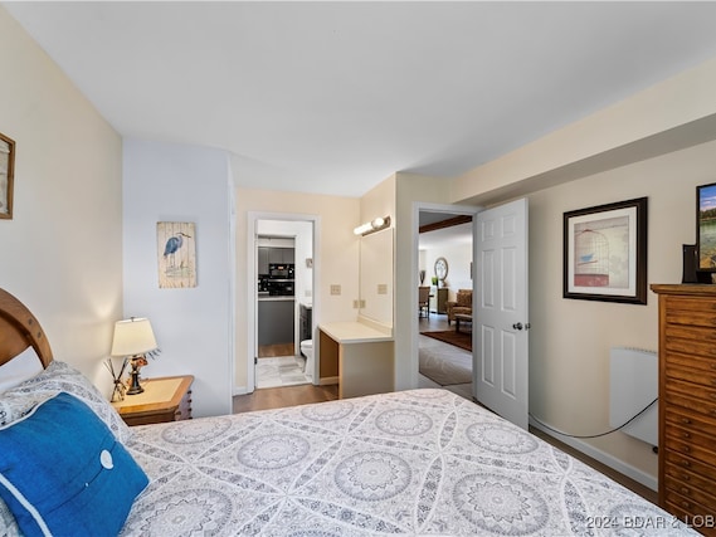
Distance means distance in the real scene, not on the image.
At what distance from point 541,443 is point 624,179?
1938 millimetres

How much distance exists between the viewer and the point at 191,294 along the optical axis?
2.47m

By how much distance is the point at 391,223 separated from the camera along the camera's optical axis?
3154mm

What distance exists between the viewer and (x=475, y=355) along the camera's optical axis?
11.4 ft

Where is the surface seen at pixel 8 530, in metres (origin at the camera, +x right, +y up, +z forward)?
(-0.78, -0.58, 0.71)

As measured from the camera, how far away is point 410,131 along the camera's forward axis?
7.25ft

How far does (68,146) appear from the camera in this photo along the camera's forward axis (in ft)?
5.35

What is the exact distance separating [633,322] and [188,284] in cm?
323

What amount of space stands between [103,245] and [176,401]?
1.10 meters

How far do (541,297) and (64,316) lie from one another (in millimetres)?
3373

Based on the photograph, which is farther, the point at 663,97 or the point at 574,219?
the point at 574,219

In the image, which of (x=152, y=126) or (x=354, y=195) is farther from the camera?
(x=354, y=195)

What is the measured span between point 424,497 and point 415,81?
1.84 metres

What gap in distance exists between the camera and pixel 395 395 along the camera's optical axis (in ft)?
6.35

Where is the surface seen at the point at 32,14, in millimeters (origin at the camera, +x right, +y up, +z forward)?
(-1260, 983, 1239)

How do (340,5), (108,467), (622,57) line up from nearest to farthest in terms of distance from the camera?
(108,467) < (340,5) < (622,57)

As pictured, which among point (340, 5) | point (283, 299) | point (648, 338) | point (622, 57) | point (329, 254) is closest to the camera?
point (340, 5)

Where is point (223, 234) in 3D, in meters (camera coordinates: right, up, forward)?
(-1.07, 0.27, 2.53)

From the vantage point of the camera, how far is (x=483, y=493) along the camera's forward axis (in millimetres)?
1043

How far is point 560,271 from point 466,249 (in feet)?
24.3

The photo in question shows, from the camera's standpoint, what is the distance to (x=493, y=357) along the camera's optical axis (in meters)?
3.13

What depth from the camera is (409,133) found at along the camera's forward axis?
2.25 meters

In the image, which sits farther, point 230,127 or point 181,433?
point 230,127
